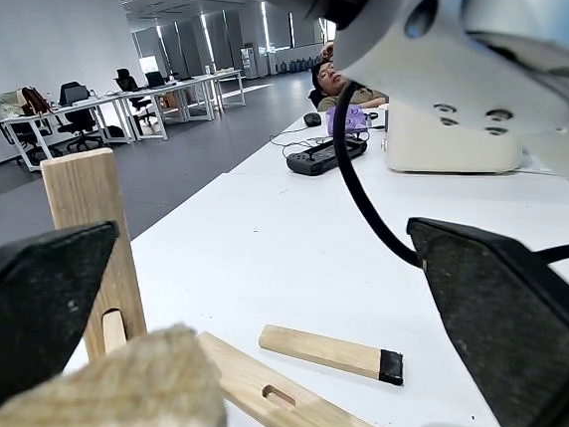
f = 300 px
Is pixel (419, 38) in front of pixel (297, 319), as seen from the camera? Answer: yep
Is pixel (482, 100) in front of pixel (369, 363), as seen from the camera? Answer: yep
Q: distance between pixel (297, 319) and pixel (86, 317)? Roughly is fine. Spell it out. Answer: twelve inches
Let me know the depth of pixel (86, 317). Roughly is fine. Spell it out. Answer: three inches
